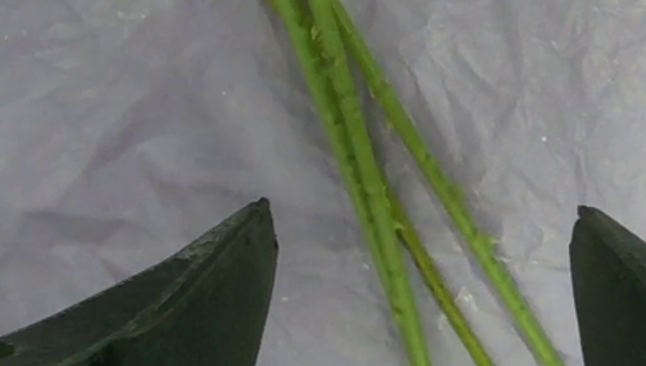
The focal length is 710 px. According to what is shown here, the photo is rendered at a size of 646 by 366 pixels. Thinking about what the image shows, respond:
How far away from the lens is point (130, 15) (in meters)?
0.185

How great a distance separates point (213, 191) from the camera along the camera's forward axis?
19.2cm

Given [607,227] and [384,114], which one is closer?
[607,227]

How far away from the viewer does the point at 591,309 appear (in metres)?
0.127

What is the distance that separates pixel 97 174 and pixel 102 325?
10.9 cm

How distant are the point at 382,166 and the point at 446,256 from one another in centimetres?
3.2

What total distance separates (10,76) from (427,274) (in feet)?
0.394

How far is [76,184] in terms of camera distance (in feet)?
0.635

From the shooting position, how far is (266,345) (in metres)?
0.204

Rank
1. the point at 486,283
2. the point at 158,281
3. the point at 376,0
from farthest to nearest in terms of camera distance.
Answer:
1. the point at 486,283
2. the point at 376,0
3. the point at 158,281

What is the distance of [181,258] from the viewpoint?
0.117m

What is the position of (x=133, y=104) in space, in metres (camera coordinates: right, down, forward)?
(-0.047, -0.020, 0.190)

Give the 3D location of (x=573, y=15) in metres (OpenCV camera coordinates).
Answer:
(0.067, -0.045, 0.180)

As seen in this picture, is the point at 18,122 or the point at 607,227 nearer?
the point at 607,227

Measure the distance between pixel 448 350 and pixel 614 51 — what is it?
97mm

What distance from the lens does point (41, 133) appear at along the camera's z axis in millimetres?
192

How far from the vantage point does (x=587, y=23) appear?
180 mm

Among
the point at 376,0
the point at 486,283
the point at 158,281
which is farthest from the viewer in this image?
the point at 486,283

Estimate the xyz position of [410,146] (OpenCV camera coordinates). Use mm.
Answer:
(24, -10, 186)

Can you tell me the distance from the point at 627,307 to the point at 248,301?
0.065 meters

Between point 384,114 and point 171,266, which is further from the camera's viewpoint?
point 384,114

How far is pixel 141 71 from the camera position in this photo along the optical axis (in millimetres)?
188

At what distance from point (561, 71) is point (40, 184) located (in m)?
0.139
